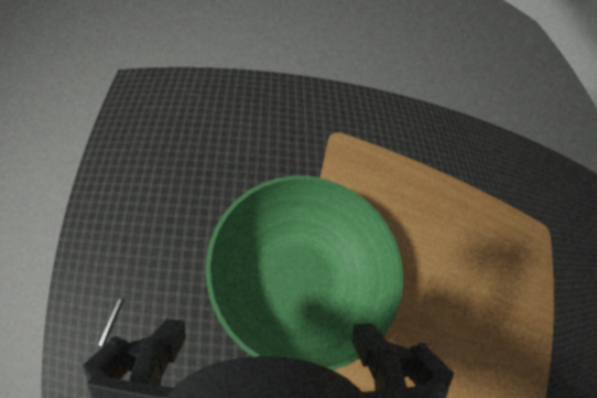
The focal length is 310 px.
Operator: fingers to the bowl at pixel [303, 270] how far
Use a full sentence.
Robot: The separation between the fingertips and the bowl at pixel [303, 270] measures 11.8 centimeters.
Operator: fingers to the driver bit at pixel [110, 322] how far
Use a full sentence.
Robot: The separation between the fingertips and the driver bit at pixel [110, 322] measures 15.4 centimeters.
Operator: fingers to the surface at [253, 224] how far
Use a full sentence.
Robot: The separation between the fingertips and the surface at [253, 224] measures 11.8 centimeters.
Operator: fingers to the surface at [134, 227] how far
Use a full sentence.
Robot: The separation between the fingertips and the surface at [134, 227] measures 17.1 centimeters.
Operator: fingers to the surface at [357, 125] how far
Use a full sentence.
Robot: The separation between the fingertips and the surface at [357, 125] measures 26.3 centimeters.
